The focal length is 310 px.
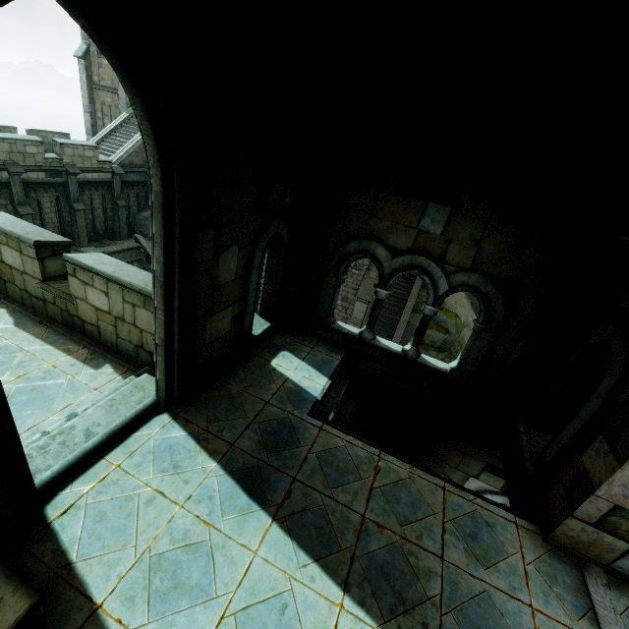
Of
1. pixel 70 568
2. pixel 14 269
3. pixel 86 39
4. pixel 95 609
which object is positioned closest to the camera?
pixel 95 609

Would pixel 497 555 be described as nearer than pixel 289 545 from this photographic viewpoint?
No

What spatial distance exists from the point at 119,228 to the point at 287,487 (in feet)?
79.6

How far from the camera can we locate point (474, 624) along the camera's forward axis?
3.08 meters

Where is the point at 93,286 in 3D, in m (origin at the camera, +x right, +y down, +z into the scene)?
(-3.68, -0.47, 5.25)

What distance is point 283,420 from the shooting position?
15.7 feet

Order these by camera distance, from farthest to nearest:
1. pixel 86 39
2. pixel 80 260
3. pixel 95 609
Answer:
pixel 86 39
pixel 80 260
pixel 95 609

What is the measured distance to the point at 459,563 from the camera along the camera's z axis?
3545 mm

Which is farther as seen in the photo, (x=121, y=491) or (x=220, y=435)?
(x=220, y=435)

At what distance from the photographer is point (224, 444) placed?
4219 mm

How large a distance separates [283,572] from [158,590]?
1133 millimetres

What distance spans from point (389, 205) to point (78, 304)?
229 inches

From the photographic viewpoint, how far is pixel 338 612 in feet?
9.65

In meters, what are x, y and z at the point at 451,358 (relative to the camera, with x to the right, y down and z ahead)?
(10.56, 3.37, 24.23)

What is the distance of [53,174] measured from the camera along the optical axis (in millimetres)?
17672

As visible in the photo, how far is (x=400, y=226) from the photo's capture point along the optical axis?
5.62 m

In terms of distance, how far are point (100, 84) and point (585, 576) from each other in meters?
36.8

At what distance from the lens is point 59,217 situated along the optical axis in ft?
62.7

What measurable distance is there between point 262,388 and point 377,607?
313 centimetres

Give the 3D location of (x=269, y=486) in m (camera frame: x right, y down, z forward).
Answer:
(-0.55, 2.10, 3.86)

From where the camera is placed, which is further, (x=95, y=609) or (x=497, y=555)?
(x=497, y=555)

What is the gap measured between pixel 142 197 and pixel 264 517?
26.0 m

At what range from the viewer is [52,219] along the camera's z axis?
1864 centimetres
